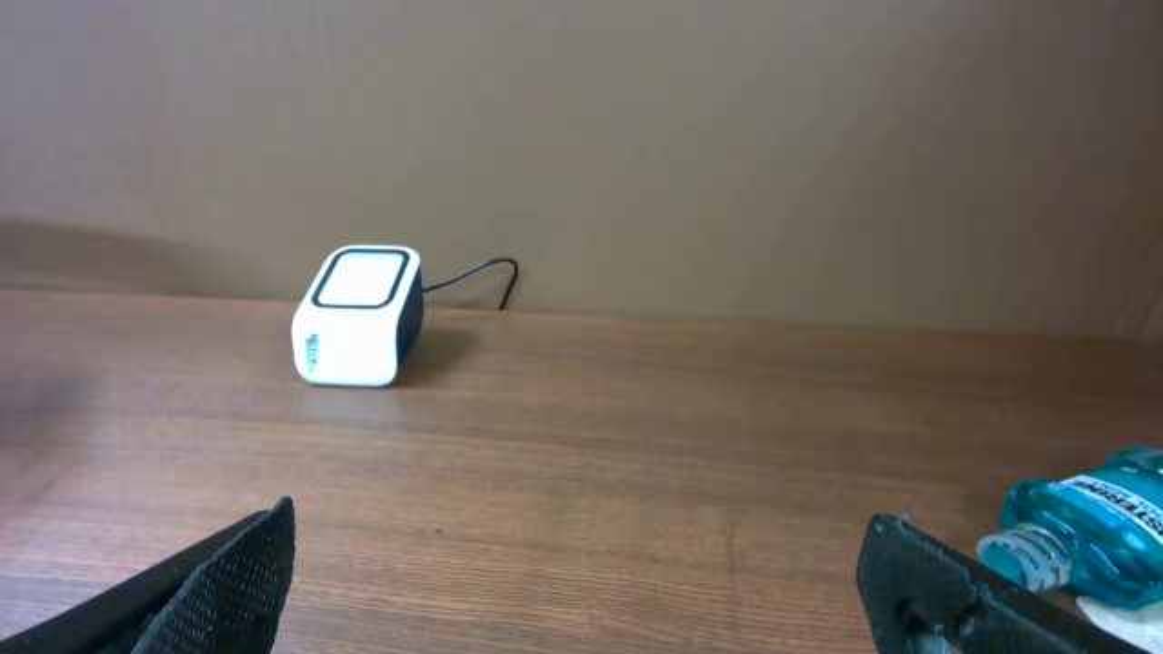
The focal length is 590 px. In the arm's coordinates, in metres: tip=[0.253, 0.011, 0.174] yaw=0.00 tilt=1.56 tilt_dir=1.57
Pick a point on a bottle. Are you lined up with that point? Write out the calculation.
Bottle: at (1080, 542)
Spot straight below the gripper: below the image
Gap right in the image ≈ 0.256 m
Gap up in the image ≈ 0.153 m
Image right, in the arm's axes = (cos(yaw), sin(yaw)) = (cos(0.00), sin(0.00)) = (1.000, 0.000)
Image up, in the arm's axes = (-sin(yaw), cos(yaw)) = (0.000, 1.000)
Move = gap right × image right + gap up × image up = 0.256 × (1.000, 0.000) + 0.153 × (0.000, 1.000) = (0.256, 0.153) m
Target = tip + move = (0.253, 0.011) + (0.256, 0.153) = (0.509, 0.164) m
Length of the move = √(0.256² + 0.153²) = 0.298 m
Lined up (within 0.02 m)? 0.298 ≥ 0.02, so no
